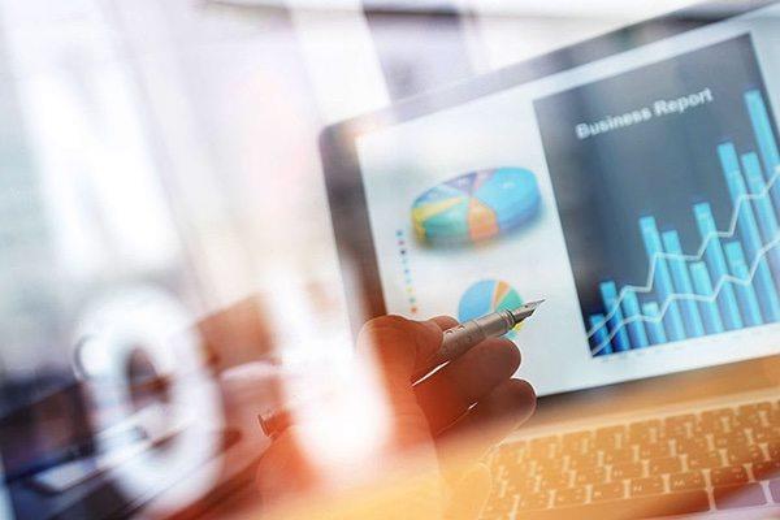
**With the gripper opened to 3.1 centimeters, will the pen fit between the fingers?
[1] Yes
[2] No**
1

